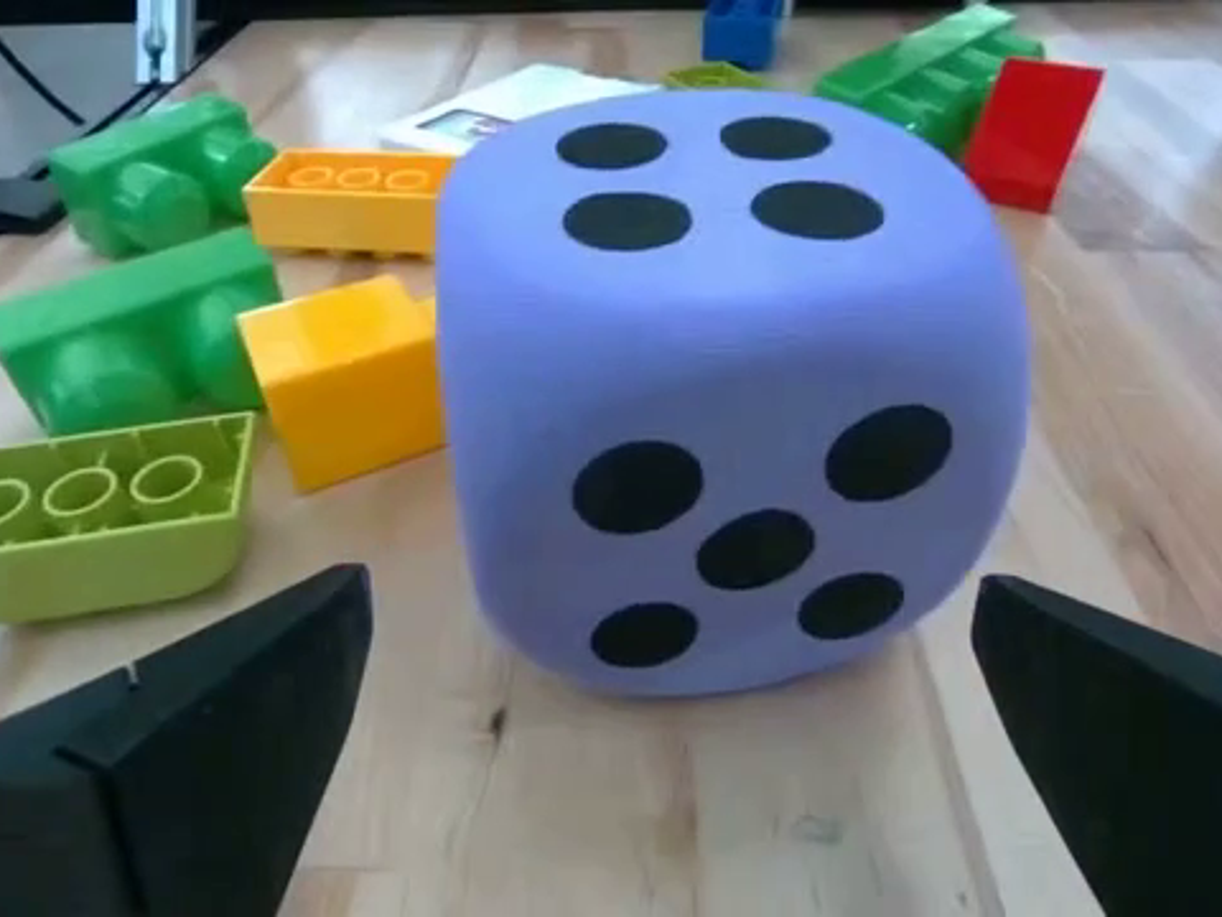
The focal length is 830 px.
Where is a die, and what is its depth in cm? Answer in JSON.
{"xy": [731, 396], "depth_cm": 9.3}
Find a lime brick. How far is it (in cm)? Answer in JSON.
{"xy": [64, 531], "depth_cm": 15.5}
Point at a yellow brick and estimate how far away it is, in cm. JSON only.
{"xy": [350, 378], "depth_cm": 17.1}
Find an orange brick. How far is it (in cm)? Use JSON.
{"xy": [350, 187], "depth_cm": 25.6}
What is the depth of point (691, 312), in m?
0.09
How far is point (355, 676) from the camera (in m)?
0.10
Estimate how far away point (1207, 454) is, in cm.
19.0
